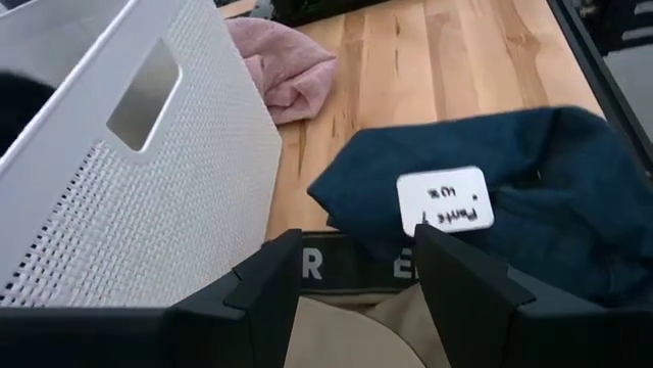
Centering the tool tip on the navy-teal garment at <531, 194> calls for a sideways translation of 10 cm right.
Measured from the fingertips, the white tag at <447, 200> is 10 cm away.
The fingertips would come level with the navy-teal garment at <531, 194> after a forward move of 7 cm.
